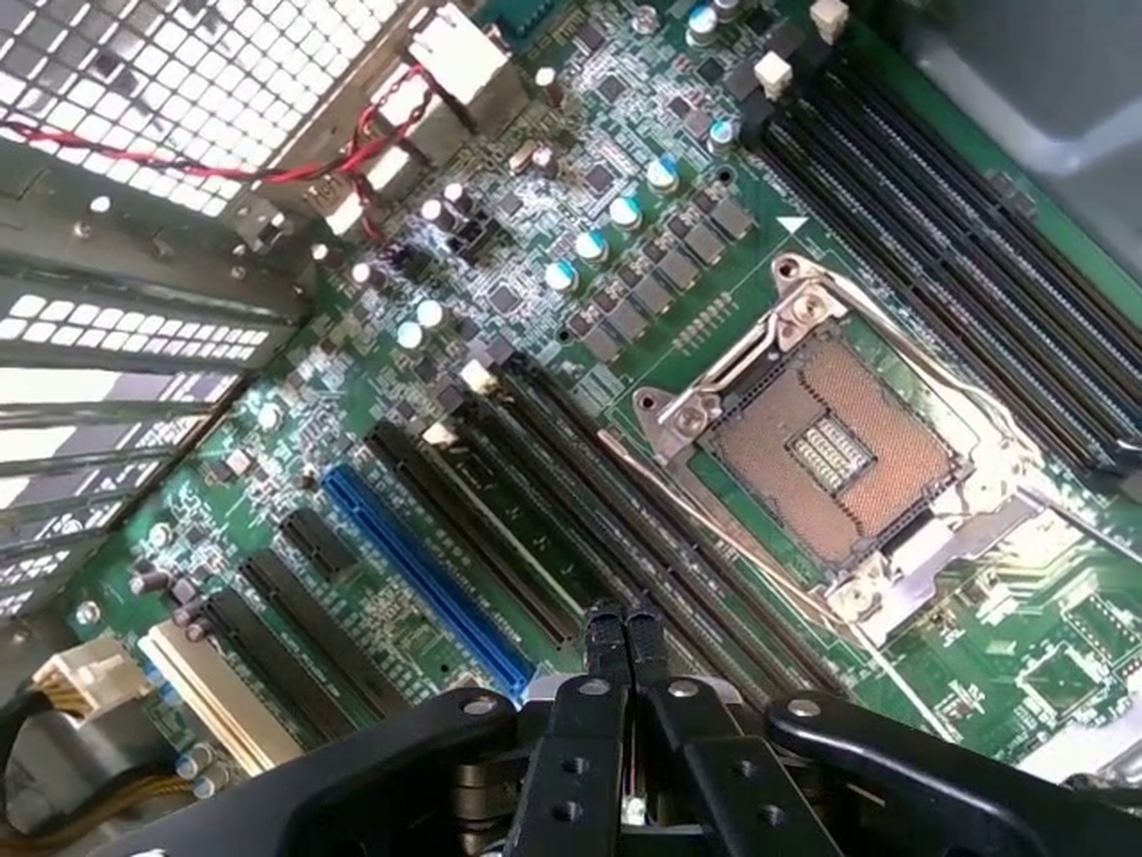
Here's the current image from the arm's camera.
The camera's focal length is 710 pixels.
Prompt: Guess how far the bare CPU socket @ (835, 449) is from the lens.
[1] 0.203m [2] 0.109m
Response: 1

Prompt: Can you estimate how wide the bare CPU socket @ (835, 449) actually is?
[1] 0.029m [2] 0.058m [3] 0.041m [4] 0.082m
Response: 2

